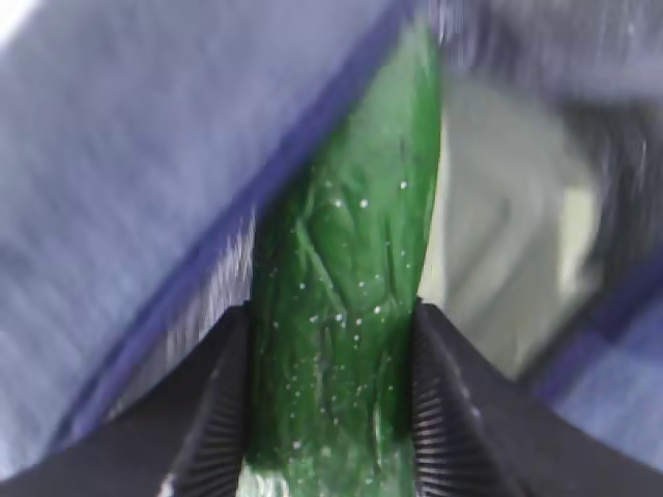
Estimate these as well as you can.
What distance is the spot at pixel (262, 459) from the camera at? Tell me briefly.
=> The spot at pixel (262, 459) sits about 0.098 meters away.
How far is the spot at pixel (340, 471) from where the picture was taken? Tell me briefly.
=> 0.096 meters or so.
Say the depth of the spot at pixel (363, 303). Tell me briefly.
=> It's about 0.097 meters away.
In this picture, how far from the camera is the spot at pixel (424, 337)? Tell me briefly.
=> Somewhere near 0.100 meters.
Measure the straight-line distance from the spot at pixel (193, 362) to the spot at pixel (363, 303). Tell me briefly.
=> Just about 0.033 meters.
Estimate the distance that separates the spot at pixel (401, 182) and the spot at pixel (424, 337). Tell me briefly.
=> 0.031 meters or so.
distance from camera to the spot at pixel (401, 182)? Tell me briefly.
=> Close to 0.098 meters.
